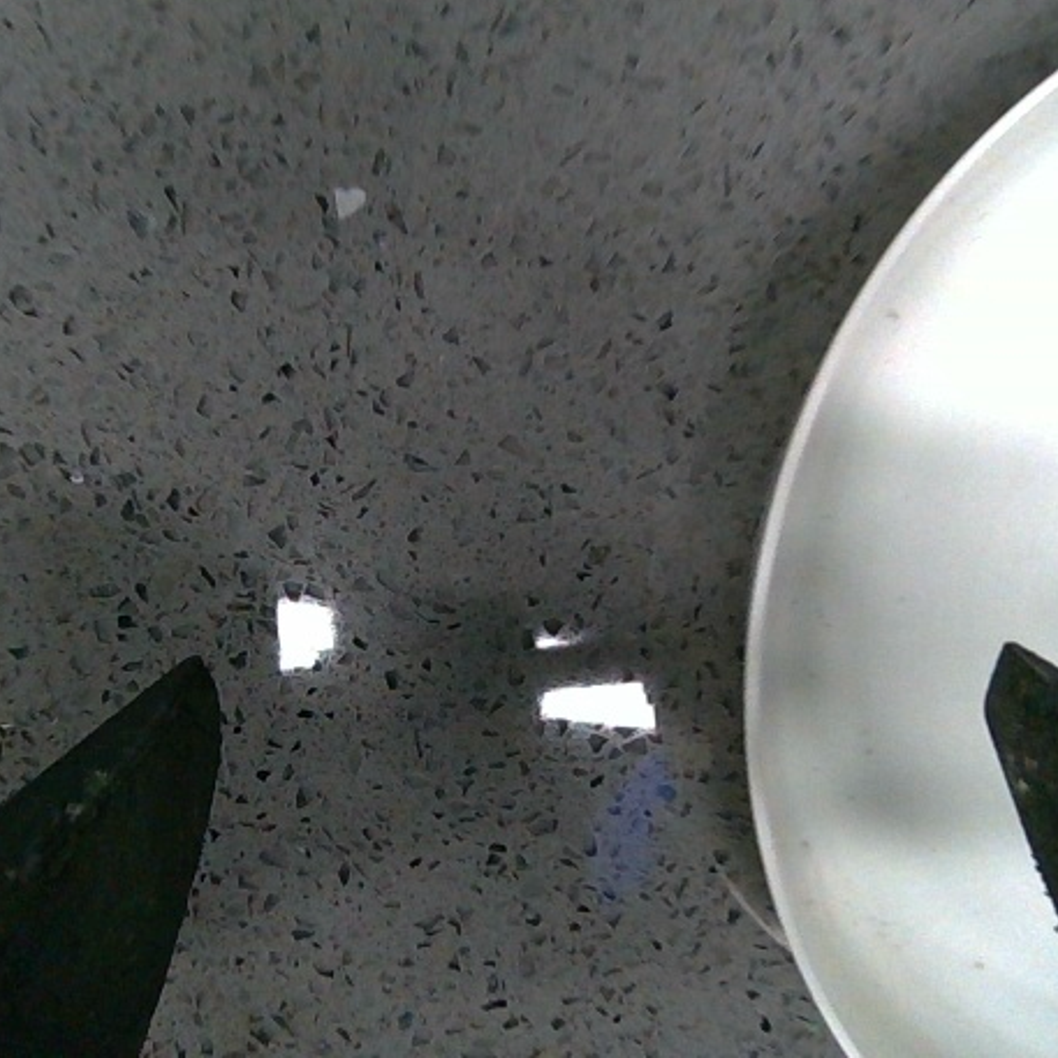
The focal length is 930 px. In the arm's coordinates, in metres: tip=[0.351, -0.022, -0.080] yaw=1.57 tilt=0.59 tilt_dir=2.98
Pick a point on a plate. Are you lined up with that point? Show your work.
Plate: pixel (1019, 457)
Where the gripper would land: (556, 659)
Gap right in the image ≈ 0.067 m
Gap up in the image ≈ 0.030 m
Image right, in the arm's axes = (cos(yaw), sin(yaw)) = (cos(1.57), sin(1.57)) = (0.001, 1.000)
Image up, in the arm's axes = (-sin(yaw), cos(yaw)) = (-1.000, 0.001)
Move = gap right × image right + gap up × image up = 0.067 × (0.001, 1.000) + 0.030 × (-1.000, 0.001) = (-0.030, 0.067) m
Goal = tip + move = (0.351, -0.022) + (-0.030, 0.067) = (0.321, 0.045) m
Distance to move = √((-0.030)² + 0.067²) = 0.073 m
Lined up (within 0.02 m)? 0.073 ≥ 0.02, so no
